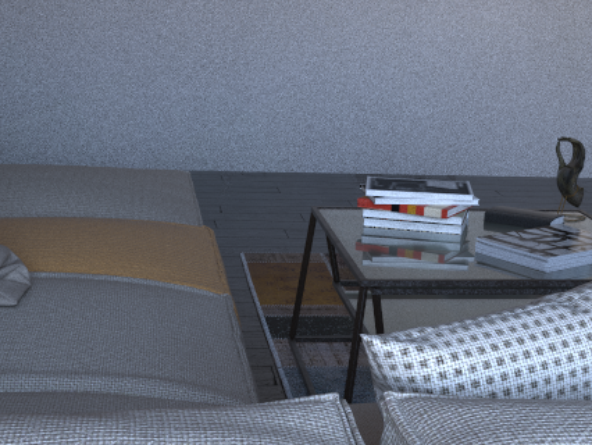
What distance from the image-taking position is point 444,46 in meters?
6.13

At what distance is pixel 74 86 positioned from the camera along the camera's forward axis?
596 cm

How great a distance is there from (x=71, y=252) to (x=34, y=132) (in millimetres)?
3433

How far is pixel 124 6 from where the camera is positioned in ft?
19.4

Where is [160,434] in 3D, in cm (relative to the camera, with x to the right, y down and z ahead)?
(-11, 18, 103)

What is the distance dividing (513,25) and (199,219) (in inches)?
127

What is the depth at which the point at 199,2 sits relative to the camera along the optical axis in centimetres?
594

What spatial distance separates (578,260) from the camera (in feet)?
8.97

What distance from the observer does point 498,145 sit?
6274 mm

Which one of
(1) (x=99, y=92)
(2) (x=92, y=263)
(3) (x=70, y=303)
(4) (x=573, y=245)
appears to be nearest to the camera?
(3) (x=70, y=303)

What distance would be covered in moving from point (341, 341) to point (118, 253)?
35.5 inches

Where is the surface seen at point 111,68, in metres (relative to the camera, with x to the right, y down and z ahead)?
(-0.87, -0.73, 5.96)

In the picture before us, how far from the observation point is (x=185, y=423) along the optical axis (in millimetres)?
1064

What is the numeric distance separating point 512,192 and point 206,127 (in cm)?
152

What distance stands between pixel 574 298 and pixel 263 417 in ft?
1.36

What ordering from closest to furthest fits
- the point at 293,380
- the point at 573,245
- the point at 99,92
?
the point at 573,245
the point at 293,380
the point at 99,92

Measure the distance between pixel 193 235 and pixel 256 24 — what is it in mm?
3098

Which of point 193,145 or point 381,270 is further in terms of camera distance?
point 193,145

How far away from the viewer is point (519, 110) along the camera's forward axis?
625 cm

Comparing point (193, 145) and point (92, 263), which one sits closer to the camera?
point (92, 263)

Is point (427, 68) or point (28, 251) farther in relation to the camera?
point (427, 68)

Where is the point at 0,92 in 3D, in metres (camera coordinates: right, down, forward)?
(-1.39, -0.61, 5.92)

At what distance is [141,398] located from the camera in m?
1.88
